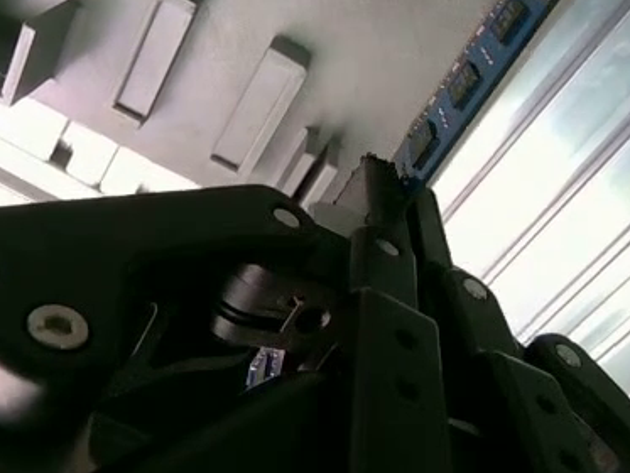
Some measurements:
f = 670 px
**What is the distance between the camera and the surface at column 412, row 157?**
About 16 cm

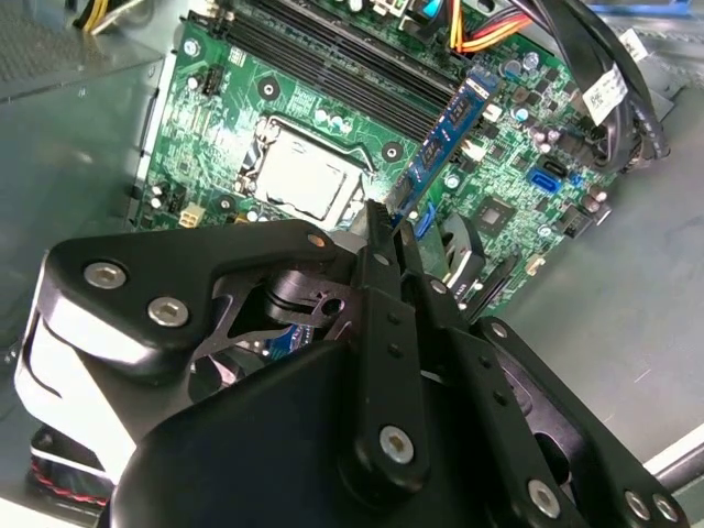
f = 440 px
**What is the distance between the camera and the surface at column 609, row 172?**
About 20 cm

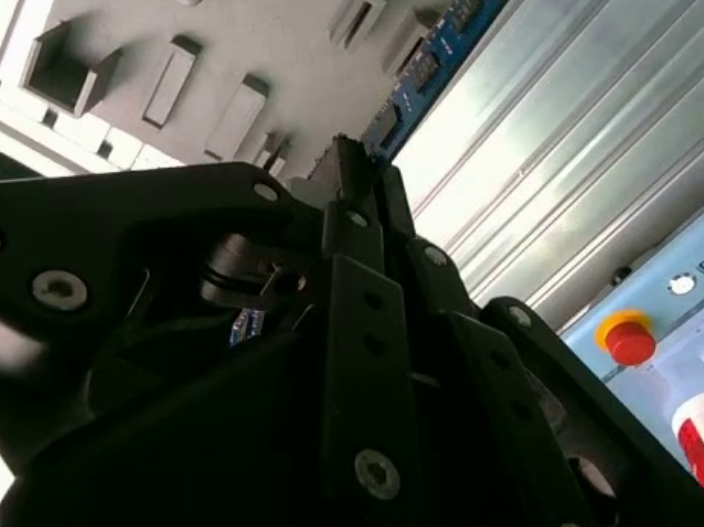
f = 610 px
**What is the distance between the camera and the surface at column 588, row 296?**
About 46 cm

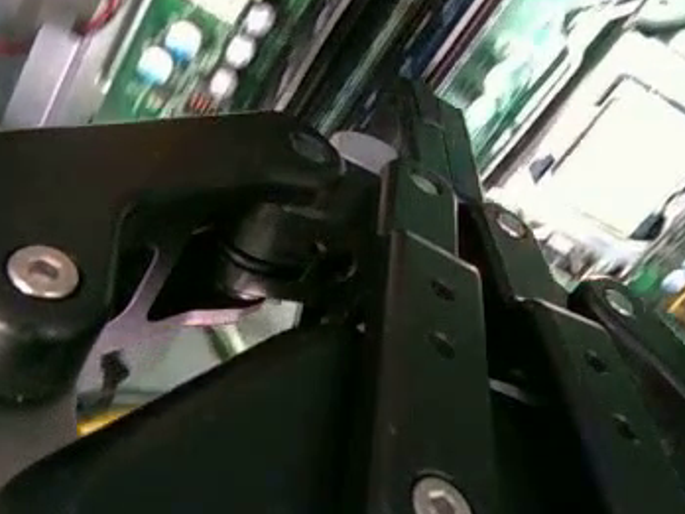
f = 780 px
**What is the distance between the camera and the surface at column 416, row 270?**
About 10 cm

